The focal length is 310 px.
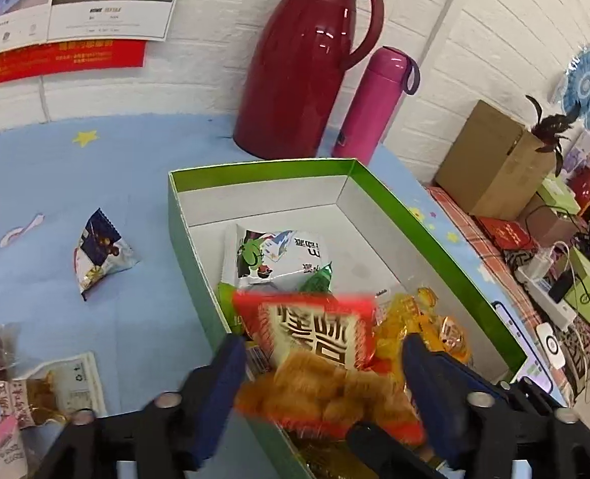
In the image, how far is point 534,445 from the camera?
0.167 feet

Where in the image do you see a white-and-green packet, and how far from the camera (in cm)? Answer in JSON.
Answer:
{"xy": [271, 255], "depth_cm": 25.3}

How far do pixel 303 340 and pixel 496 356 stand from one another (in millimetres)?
202

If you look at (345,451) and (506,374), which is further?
(506,374)

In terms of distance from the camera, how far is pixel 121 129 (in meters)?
0.402

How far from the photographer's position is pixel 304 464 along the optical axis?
0.383 ft

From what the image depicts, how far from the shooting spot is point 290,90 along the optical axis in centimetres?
37.8

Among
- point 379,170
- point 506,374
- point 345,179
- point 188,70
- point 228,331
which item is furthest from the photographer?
point 379,170

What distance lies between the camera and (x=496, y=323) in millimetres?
223

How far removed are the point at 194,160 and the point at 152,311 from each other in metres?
0.226

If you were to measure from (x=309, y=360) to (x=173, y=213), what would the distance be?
0.563ft

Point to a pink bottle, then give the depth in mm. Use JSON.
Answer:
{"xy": [373, 100], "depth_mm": 406}

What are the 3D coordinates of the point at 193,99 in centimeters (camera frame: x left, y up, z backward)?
(17.1, 23.1, -46.1)

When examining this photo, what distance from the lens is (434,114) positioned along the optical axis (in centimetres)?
60.3

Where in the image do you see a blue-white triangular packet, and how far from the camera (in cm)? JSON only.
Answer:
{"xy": [102, 252], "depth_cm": 21.3}

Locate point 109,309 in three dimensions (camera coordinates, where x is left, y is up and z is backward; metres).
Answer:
(0.151, -0.053, -0.214)

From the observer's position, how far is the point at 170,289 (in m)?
0.245

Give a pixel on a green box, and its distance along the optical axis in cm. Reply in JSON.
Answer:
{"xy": [266, 169], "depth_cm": 29.4}

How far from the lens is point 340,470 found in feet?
0.405

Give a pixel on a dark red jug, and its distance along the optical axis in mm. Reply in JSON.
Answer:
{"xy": [307, 60], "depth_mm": 350}

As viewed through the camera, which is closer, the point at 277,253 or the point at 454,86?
the point at 277,253

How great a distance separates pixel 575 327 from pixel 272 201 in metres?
0.684
